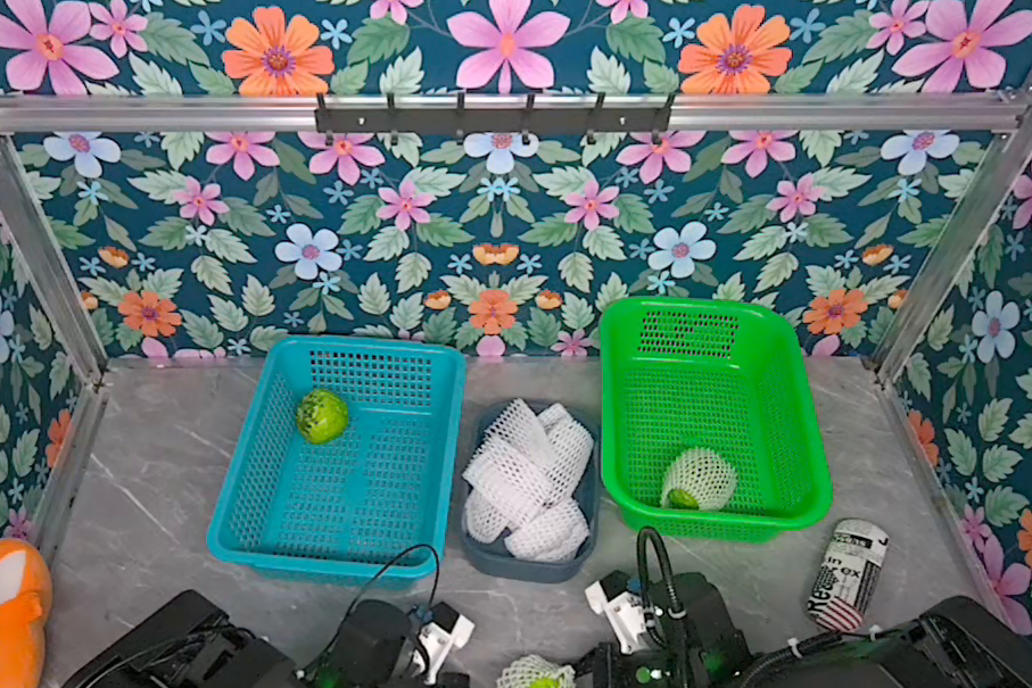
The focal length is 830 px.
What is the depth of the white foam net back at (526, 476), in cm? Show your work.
Actual span ≈ 19.7 cm
Opposite edges: (524, 552), (528, 400)
Span in the image = √((528 − 524)² + (552 − 400)²) = 152 px
Distance = focal length × actual span ÷ span in the image = 830 × 19.7 ÷ 152 = 107.6 cm
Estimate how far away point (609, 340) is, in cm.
114.6
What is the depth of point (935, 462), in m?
1.16
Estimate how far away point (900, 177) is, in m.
1.03
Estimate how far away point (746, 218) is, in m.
1.09
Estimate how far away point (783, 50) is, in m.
0.91
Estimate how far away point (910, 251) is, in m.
1.12
